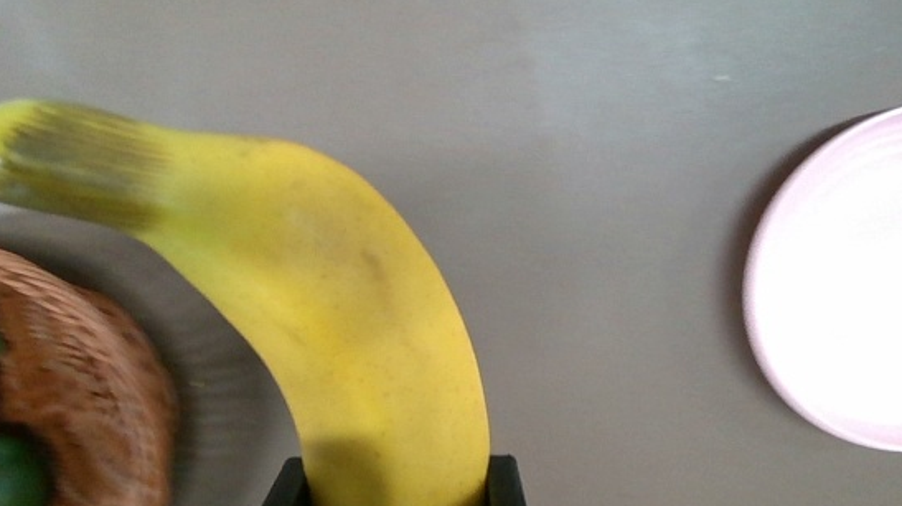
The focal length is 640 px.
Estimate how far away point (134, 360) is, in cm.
35.7
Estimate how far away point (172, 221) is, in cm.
11.2
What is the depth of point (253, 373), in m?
0.41
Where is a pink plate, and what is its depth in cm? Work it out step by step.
Position in the image: (855, 285)
Edge pixels: (855, 126), (855, 442)
Size in the image = 442 − 126 = 316 px
Real size ≈ 18.1 cm
Depth = focal length × real size / size in the image = 640 × 18.1 / 316 = 36.7 cm
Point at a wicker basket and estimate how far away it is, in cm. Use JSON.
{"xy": [81, 378], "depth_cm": 41.0}
